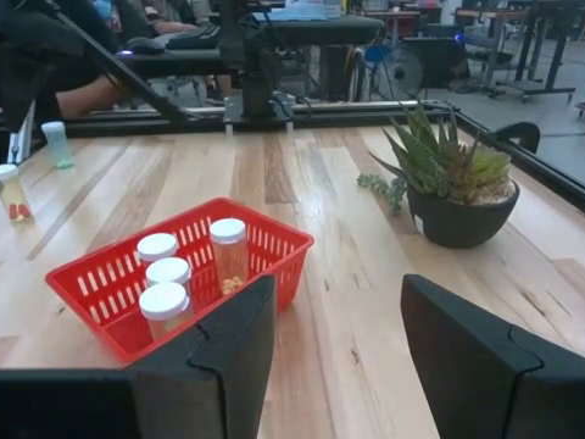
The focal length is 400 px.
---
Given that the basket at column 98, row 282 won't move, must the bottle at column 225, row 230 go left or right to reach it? Left
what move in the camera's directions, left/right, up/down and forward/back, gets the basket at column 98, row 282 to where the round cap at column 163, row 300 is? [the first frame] 6.2 cm to the right / 0.3 cm down / 4.9 cm back
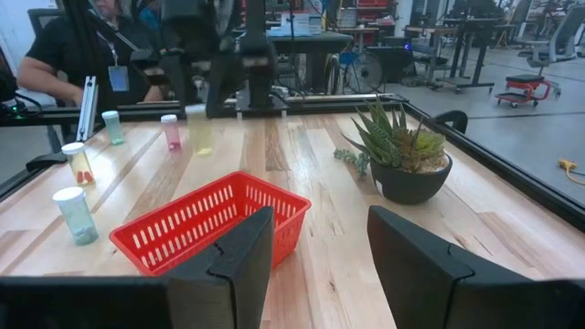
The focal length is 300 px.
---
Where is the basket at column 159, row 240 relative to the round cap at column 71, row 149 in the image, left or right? Right
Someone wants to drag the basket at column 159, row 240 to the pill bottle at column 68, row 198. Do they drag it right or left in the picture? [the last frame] Left
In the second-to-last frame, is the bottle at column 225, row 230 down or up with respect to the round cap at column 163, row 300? Up
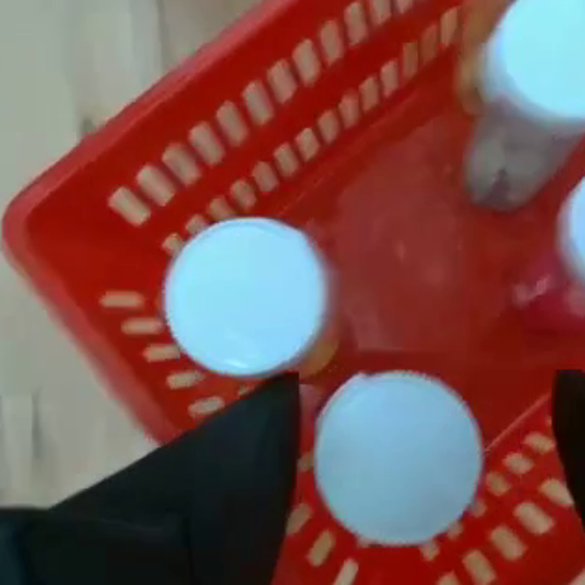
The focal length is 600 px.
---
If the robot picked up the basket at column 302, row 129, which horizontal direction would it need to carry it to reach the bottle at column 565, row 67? Right
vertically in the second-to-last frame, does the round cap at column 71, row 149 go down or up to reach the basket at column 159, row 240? Down
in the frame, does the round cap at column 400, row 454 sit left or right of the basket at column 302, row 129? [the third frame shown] Right
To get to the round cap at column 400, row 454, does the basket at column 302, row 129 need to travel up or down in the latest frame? Down
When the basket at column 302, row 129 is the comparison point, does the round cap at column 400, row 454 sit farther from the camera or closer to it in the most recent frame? Closer
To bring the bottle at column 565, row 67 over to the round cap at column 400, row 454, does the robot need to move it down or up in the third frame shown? Down
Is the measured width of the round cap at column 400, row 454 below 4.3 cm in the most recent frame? Yes
